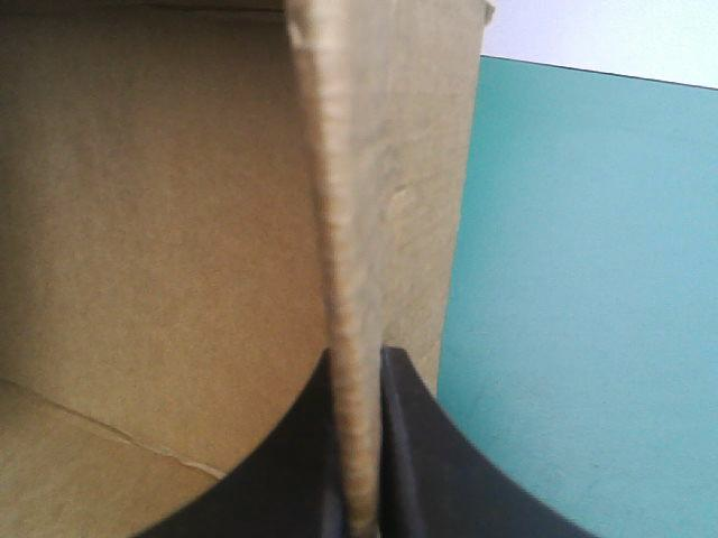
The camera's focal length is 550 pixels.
> which is nearer, the point at x=582, y=141 or the point at x=564, y=488
The point at x=564, y=488.
> Range to the point at x=653, y=146?
17.3 in.
> Compare the point at x=476, y=163 with the point at x=513, y=318: which one is closer to the camera?
The point at x=513, y=318.
> How far away does the point at x=471, y=253 sit from the point where this was shot?
16.9 in.
